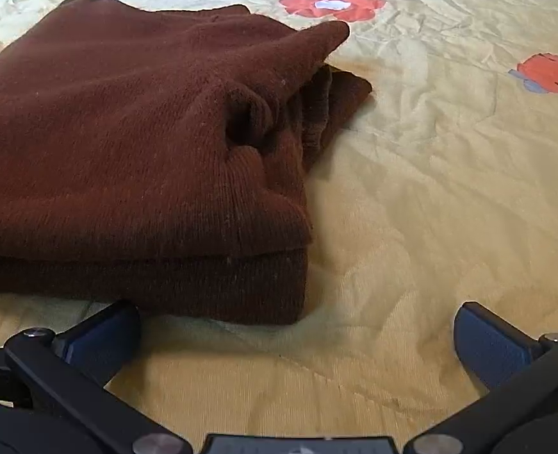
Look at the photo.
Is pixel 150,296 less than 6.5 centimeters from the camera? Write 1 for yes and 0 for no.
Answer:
0
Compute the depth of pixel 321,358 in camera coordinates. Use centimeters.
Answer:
I'd estimate 14 centimeters.
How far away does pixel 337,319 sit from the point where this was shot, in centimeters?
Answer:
15 centimeters from the camera.
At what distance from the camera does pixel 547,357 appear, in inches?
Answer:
I'd say 3 inches.
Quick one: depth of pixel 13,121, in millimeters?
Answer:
That's 166 millimeters.
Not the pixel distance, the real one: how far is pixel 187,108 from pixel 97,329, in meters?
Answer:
Roughly 0.08 meters.
